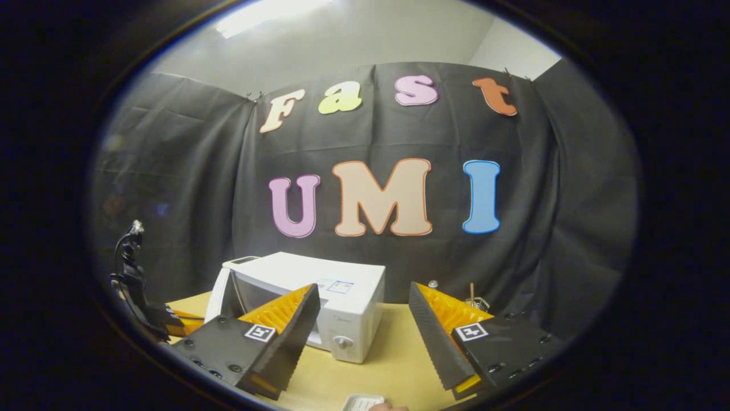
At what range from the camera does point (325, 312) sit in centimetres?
29.3

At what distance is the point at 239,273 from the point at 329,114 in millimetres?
808

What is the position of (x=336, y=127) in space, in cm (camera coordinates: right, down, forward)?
(-13.0, -41.0, 71.8)

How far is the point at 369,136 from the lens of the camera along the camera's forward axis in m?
0.676

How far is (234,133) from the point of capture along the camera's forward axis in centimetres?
84.7

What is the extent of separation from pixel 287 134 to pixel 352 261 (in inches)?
30.16

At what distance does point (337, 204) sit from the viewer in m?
0.710

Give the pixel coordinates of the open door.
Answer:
(219, 299)

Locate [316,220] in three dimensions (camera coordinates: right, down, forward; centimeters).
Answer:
(-20.8, 5.0, 73.4)

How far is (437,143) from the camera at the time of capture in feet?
2.000

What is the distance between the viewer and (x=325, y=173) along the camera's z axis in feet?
2.371

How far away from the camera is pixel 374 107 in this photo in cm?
67.6

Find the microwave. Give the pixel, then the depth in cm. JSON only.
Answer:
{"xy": [342, 302], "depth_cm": 31.0}

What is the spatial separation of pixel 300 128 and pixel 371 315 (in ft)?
2.980

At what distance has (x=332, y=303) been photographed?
306 mm

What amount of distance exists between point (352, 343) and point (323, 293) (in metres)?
0.144

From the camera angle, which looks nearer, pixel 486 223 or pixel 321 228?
pixel 486 223

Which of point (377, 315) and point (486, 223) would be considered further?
point (486, 223)
